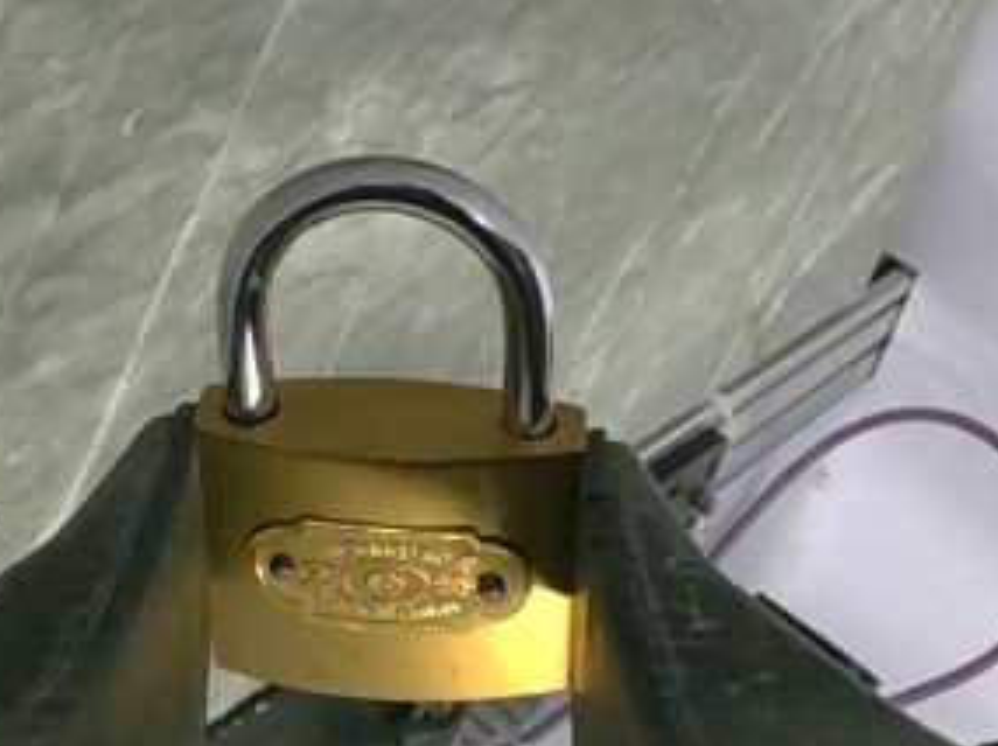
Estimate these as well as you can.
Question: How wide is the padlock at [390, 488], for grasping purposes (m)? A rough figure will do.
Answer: Roughly 0.04 metres.

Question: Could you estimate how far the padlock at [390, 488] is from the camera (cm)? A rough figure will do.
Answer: Roughly 14 centimetres.

